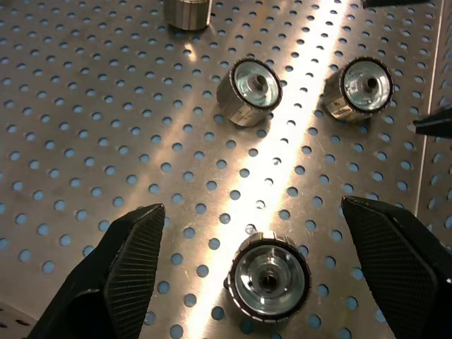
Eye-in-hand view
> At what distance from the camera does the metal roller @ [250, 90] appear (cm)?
17.2 cm
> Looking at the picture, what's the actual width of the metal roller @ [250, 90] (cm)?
4.2 cm
